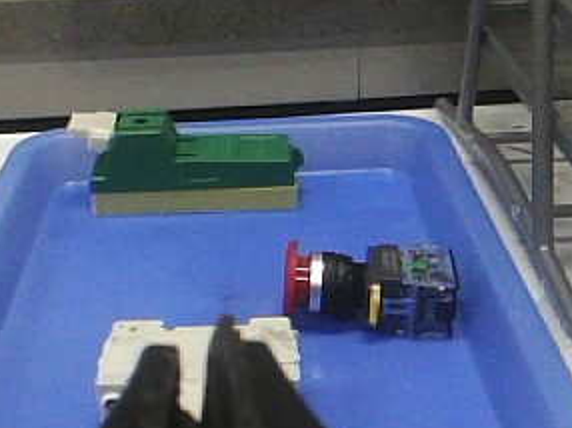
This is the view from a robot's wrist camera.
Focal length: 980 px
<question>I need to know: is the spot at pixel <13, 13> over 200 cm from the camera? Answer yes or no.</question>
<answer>no</answer>
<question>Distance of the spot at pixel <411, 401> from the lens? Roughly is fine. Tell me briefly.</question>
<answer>Maybe 41 cm.</answer>
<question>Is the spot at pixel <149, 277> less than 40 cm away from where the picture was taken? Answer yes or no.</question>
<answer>no</answer>
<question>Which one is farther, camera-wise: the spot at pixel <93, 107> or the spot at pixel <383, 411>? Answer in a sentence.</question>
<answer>That's the spot at pixel <93, 107>.</answer>
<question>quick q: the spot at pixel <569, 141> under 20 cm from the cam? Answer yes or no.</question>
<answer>no</answer>
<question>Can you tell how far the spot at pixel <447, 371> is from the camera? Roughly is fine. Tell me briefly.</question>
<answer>Approximately 42 cm.</answer>
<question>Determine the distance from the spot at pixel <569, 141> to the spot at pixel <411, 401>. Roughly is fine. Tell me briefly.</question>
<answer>Approximately 14 cm.</answer>
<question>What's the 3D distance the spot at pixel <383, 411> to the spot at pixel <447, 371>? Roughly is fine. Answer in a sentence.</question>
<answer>My estimate is 4 cm.</answer>
